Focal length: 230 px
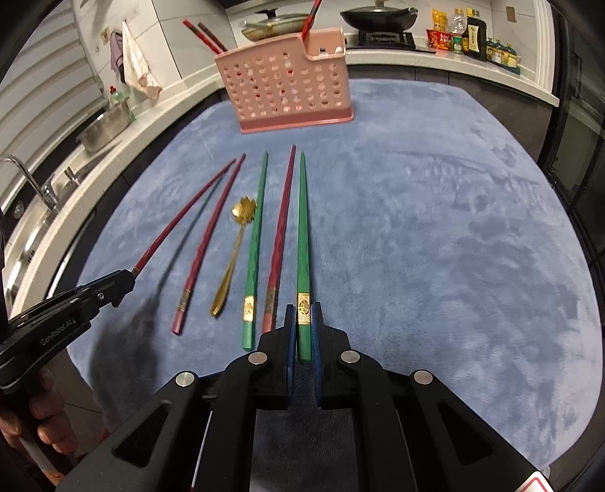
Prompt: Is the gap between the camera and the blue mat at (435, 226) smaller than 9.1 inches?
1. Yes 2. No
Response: 1. Yes

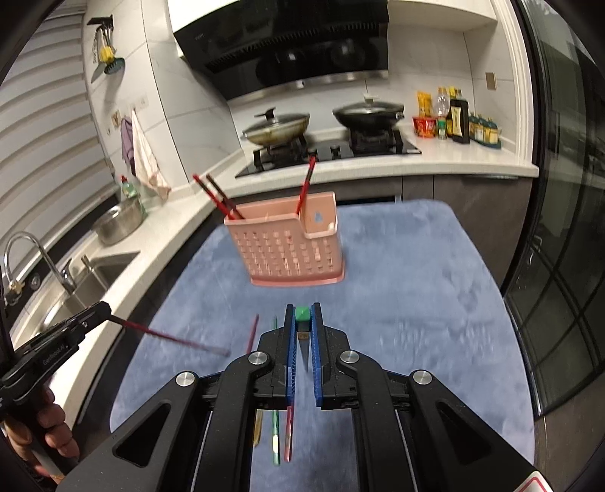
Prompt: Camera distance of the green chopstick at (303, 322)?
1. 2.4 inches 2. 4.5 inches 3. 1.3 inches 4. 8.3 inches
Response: 2. 4.5 inches

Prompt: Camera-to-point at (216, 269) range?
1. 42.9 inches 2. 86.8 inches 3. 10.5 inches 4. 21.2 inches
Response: 4. 21.2 inches

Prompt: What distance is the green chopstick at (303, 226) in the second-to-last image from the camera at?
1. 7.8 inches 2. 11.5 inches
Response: 1. 7.8 inches

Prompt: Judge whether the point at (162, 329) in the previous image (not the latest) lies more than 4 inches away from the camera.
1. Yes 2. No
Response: 1. Yes

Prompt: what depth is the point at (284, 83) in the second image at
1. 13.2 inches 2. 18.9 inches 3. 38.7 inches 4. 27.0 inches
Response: 3. 38.7 inches

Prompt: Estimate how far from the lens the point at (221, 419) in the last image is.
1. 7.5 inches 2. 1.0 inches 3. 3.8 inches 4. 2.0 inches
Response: 4. 2.0 inches

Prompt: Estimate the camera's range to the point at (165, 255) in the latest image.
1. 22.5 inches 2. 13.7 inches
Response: 1. 22.5 inches

